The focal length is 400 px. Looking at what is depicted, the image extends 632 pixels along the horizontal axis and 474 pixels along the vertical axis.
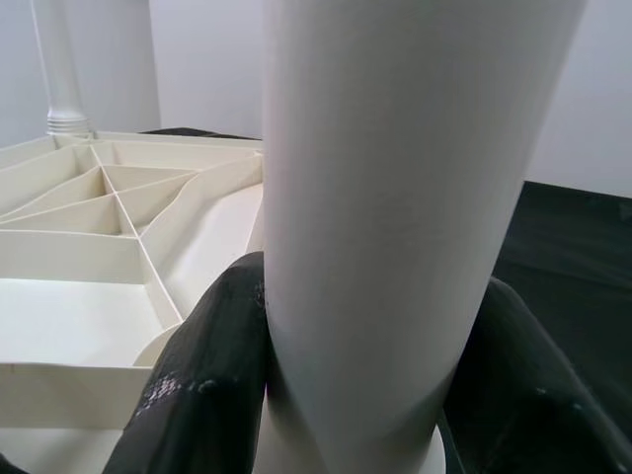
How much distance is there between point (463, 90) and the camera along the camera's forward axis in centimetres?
5.3

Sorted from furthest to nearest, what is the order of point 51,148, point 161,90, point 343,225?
1. point 161,90
2. point 51,148
3. point 343,225

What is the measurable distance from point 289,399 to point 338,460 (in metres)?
0.013

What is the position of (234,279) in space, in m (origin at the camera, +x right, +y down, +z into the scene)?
(-0.015, 0.008, 0.069)

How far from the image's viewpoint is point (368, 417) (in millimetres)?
61

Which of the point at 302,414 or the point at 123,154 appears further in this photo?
the point at 123,154

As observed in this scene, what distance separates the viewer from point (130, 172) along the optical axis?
0.392 metres

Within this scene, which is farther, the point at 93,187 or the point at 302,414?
the point at 93,187

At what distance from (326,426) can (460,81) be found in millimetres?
55

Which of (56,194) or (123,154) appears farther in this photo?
(123,154)

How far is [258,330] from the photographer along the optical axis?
0.203ft

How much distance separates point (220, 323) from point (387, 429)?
0.102 feet

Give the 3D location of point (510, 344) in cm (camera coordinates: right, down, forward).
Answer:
(2.9, 1.7, 5.9)

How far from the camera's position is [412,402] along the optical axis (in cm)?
6.1

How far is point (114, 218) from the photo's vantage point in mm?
321

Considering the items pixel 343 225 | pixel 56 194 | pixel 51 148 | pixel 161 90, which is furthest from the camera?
pixel 161 90

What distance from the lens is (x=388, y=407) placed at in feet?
0.198

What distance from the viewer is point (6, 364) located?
160mm

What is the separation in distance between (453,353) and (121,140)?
0.519 m

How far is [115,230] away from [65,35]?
27.6 centimetres

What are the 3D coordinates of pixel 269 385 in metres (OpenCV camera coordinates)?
(-0.008, 0.026, 0.067)

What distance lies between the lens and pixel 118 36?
2.647 ft

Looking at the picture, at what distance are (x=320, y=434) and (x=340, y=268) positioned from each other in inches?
1.21
